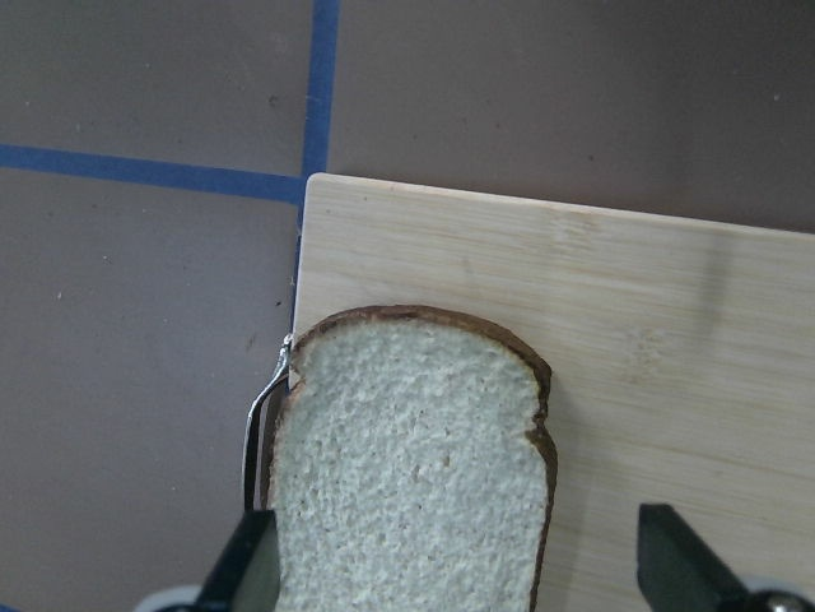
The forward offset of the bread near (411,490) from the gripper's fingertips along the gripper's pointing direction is 4.6cm.
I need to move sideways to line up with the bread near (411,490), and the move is 1.1cm to the left.
